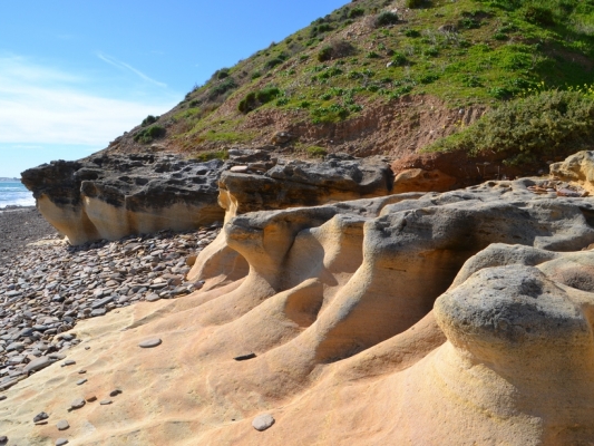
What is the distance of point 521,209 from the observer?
12.3 ft

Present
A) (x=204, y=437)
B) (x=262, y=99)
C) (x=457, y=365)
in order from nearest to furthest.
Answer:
(x=457, y=365) < (x=204, y=437) < (x=262, y=99)

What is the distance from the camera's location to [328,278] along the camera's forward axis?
4.12 meters

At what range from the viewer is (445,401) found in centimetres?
245

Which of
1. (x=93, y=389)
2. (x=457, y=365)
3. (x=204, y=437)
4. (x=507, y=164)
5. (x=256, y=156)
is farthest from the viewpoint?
(x=256, y=156)

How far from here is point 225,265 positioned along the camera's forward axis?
240 inches

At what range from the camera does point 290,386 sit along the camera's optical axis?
11.1 feet

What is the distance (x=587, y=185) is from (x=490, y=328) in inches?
119

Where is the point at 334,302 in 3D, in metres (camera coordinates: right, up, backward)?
(0.25, -0.53, -3.66)

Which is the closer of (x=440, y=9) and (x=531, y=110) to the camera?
(x=531, y=110)

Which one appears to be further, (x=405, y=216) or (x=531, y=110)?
(x=531, y=110)

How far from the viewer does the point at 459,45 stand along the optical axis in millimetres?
18026

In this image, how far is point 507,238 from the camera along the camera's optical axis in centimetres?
355

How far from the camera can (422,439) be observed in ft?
7.84

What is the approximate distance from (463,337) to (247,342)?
6.62 feet

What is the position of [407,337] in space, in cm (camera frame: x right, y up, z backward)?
(64, -67, -318)

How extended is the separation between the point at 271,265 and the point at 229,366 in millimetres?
1132

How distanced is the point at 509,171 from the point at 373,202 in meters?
3.38

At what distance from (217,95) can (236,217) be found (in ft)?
87.8

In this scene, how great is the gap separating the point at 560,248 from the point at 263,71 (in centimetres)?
2550

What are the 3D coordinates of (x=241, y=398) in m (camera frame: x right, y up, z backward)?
(-0.35, -1.10, -3.42)

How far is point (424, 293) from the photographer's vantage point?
11.4 ft

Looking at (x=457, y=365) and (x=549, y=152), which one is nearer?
(x=457, y=365)
